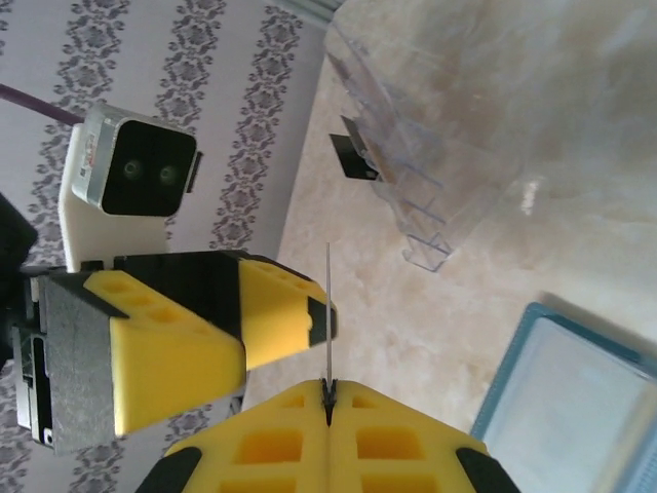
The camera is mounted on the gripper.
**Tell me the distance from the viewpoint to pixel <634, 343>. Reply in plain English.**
Pixel <634, 343> sits about 18.3cm away.

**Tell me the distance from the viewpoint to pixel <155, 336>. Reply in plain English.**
Pixel <155, 336> sits about 11.8cm away.

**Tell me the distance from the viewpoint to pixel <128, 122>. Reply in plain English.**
Pixel <128, 122> sits about 16.0cm away.

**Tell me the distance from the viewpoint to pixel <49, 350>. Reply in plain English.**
Pixel <49, 350> sits about 13.2cm away.

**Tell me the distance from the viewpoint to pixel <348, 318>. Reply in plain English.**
Pixel <348, 318> sits about 42.6cm away.

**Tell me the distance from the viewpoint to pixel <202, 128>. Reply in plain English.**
Pixel <202, 128> sits about 67.3cm away.

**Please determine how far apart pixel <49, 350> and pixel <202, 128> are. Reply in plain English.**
60.2cm or so.

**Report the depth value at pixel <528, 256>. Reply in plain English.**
Around 24.3cm.

